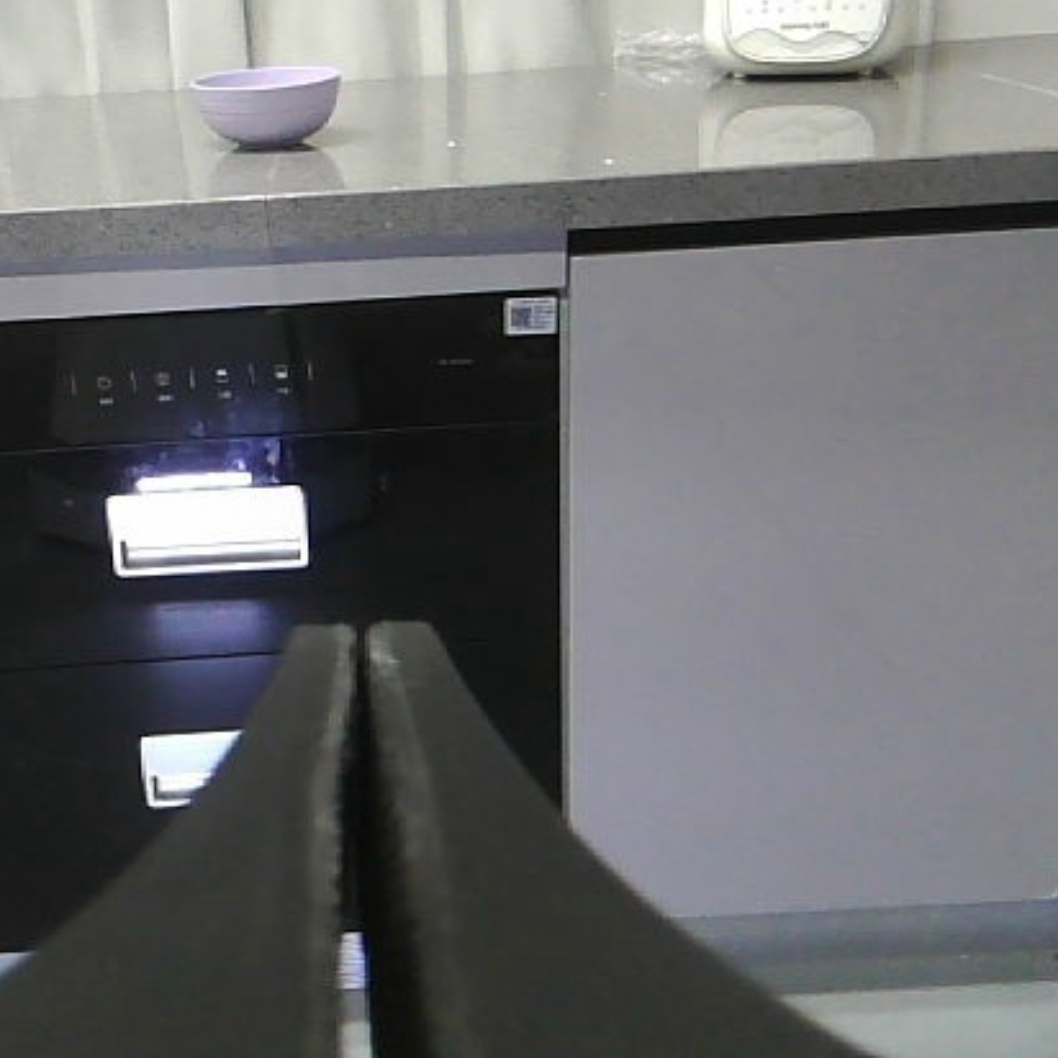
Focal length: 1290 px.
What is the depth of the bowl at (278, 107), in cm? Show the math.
Real size ≈ 11.1 cm
Opposite edges: (201, 107), (332, 107)
Apparent size = 332 - 201 = 131 px
Depth = focal length * real size / apparent size = 1290 * 11.1 / 131 = 109.3 cm
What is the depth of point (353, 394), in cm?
102.6
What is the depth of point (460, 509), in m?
1.07
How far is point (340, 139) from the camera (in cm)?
115.5
